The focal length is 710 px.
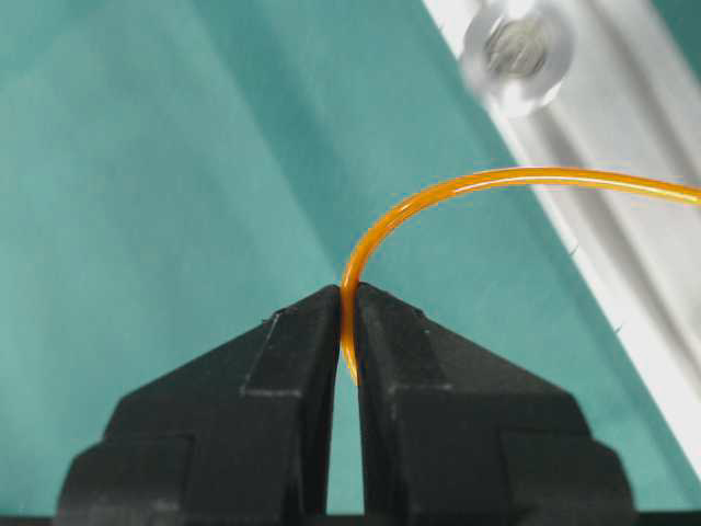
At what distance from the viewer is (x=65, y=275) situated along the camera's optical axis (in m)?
0.34

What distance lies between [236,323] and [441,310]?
9.2 centimetres

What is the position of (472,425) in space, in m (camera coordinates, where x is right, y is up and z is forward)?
(0.014, -0.016, 0.076)

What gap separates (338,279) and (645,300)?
121 millimetres

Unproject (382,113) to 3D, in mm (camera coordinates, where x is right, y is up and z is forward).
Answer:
(15, 65, 289)

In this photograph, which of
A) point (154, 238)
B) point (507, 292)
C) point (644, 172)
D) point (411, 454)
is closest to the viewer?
point (411, 454)

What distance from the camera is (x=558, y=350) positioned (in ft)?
0.92

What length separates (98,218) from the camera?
33.2cm

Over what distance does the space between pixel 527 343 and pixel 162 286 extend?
163 millimetres

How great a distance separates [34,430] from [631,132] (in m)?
0.30

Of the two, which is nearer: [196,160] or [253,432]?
[253,432]

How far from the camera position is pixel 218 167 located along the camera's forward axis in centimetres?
31.2

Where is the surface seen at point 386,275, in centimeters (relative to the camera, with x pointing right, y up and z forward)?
(1.7, -0.1, 29.6)

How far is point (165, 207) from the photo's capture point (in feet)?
1.05

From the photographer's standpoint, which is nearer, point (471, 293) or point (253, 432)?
point (253, 432)

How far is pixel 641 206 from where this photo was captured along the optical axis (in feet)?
0.80

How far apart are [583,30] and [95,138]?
0.21 m

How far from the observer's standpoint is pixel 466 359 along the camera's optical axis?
9.5 centimetres

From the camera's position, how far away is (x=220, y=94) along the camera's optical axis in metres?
0.31

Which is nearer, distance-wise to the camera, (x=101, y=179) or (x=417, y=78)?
(x=417, y=78)

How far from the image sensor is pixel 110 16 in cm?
31.9

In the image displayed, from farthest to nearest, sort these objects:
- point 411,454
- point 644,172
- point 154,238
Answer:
point 154,238, point 644,172, point 411,454

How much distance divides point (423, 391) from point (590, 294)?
0.21 m
